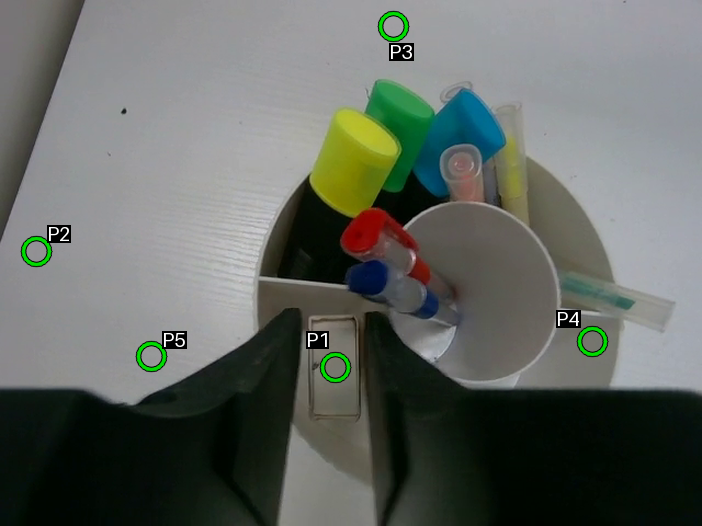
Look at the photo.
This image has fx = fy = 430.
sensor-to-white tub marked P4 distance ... 16 centimetres
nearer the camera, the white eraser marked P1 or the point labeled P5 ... The white eraser marked P1
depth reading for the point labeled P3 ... 30 centimetres
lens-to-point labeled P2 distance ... 24 centimetres
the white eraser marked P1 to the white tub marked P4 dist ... 11 centimetres
